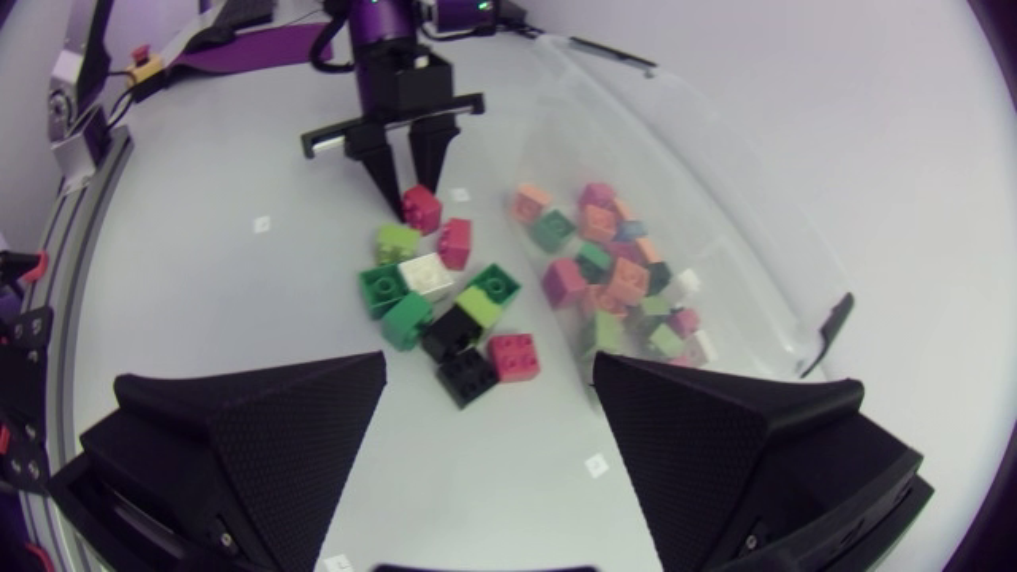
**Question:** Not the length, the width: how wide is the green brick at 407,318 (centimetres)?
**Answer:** I'd estimate 2.7 centimetres.

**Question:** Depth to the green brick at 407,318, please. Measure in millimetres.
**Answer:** 236 millimetres or so.

